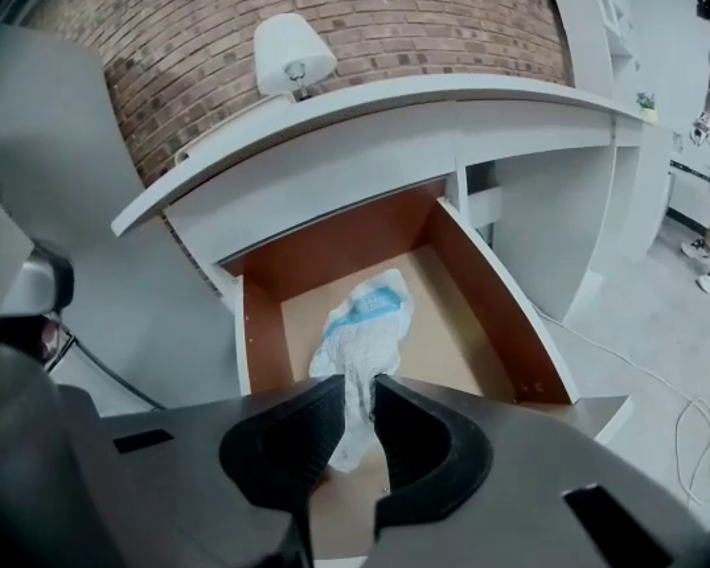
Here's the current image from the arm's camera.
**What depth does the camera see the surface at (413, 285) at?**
30 cm

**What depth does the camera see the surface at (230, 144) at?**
10 cm

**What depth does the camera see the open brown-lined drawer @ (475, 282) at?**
23 cm

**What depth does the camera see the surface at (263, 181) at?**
16 cm

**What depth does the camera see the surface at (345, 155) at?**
16 cm

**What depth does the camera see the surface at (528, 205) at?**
54 cm

